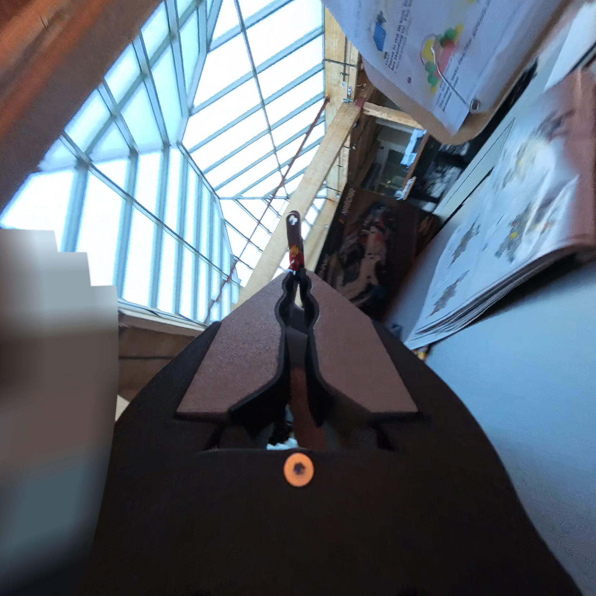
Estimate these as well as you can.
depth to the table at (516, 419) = 5.4 inches
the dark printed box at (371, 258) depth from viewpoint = 29.3 inches
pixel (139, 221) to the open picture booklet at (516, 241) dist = 204.6 inches
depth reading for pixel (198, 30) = 166.6 inches
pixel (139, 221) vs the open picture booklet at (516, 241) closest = the open picture booklet at (516, 241)
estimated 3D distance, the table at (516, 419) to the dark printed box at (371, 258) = 25.3 inches
